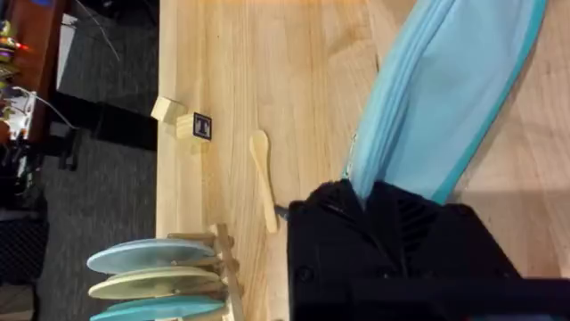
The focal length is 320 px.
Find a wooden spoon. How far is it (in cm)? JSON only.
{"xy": [258, 139], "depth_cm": 35.3}
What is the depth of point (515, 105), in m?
0.23
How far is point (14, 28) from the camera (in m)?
1.27
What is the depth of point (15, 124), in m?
1.02
